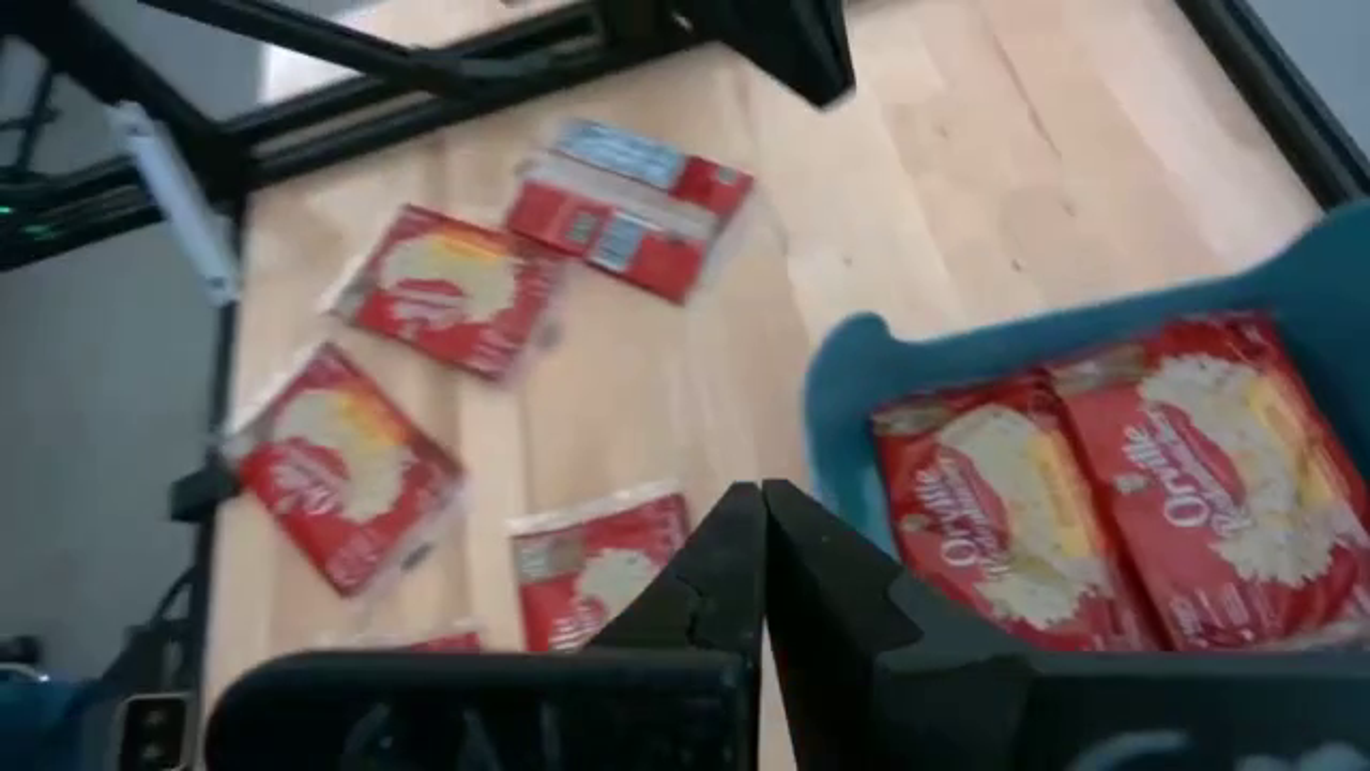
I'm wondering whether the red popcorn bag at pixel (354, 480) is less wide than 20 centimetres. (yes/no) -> Yes
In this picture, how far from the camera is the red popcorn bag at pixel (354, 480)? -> 44.7 centimetres
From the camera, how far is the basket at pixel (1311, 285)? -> 31.4 centimetres
